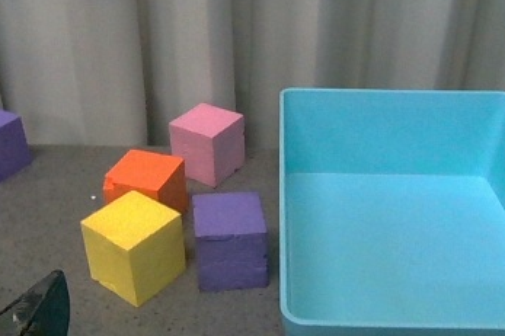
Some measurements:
L/R of the block at pixel (136, 252) w.r.t. gripper:
Left.
forward distance from fingertips along the gripper's pointing direction to the block at pixel (136, 252):
28 cm.
